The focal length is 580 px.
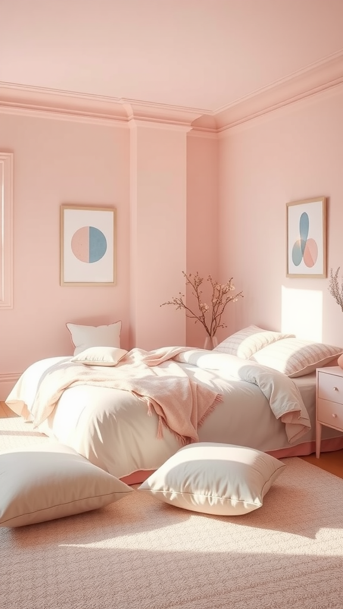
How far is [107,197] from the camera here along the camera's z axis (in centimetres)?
577

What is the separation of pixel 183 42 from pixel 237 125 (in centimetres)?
198

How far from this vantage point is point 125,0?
10.8 ft

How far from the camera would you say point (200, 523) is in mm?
2844

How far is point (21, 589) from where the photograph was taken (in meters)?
2.23

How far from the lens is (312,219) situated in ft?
15.6

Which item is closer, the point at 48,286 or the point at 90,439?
the point at 90,439

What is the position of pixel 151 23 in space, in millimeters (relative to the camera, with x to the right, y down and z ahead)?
(-123, -1731, 3598)

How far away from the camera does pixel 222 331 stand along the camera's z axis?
621cm

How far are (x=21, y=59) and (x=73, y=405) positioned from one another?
2.58m

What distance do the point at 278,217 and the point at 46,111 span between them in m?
2.35

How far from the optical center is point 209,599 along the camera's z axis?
2156 millimetres

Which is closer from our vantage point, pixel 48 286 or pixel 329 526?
pixel 329 526

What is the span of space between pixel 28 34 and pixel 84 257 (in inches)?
89.6

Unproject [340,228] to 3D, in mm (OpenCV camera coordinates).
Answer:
(1294, -580, 4465)

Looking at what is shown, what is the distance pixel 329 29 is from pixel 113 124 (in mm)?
2569

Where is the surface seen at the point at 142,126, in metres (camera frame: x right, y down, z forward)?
(-0.29, -1.73, 5.66)

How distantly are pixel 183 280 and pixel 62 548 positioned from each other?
3668 millimetres

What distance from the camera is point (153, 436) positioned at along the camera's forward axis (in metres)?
3.39

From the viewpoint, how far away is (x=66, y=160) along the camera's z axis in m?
5.56

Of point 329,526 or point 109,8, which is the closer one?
point 329,526

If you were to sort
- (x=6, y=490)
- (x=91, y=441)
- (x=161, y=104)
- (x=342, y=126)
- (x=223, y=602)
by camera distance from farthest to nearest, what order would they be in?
1. (x=161, y=104)
2. (x=342, y=126)
3. (x=91, y=441)
4. (x=6, y=490)
5. (x=223, y=602)

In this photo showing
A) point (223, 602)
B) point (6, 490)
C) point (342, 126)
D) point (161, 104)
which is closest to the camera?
point (223, 602)
